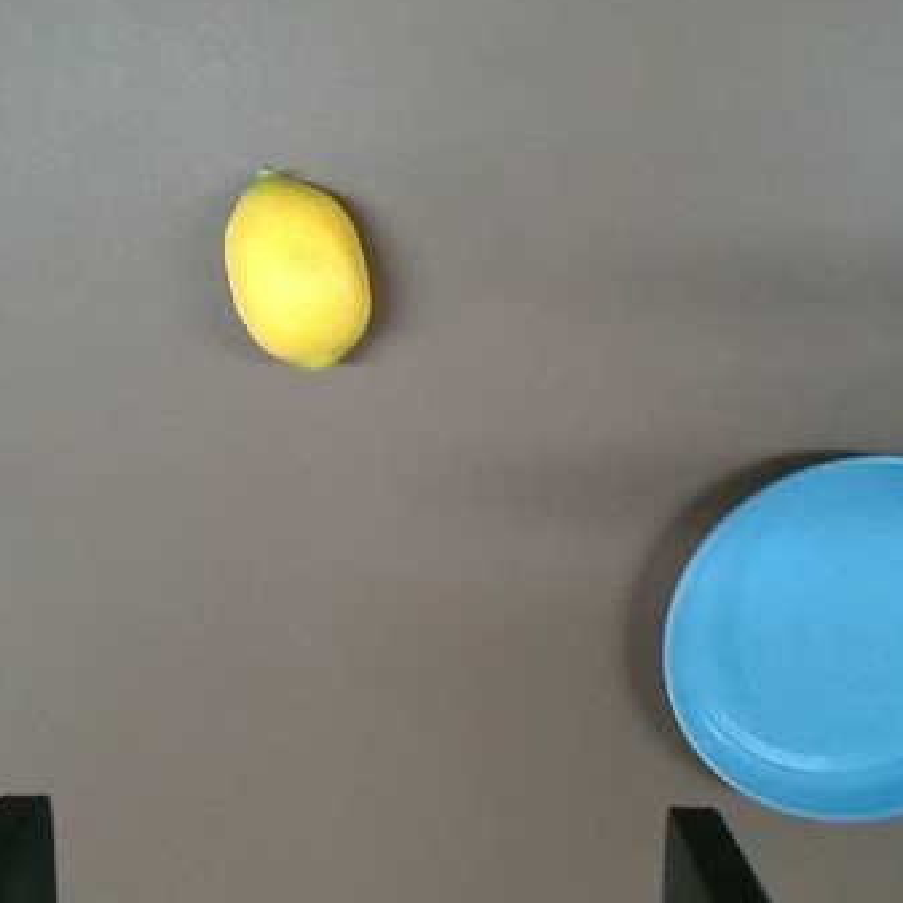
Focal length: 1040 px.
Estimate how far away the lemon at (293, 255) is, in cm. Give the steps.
Real size: about 8.9 cm
Edge pixels: (277, 172), (316, 367)
Apparent size = sqrt((316 - 277)^2 + (367 - 172)^2) = 199 px
Distance from the camera = focal length * real size / apparent size = 1040 * 8.9 / 199 = 46.5 cm
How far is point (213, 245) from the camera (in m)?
0.507
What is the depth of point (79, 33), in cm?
48.4
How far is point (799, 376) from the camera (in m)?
0.510
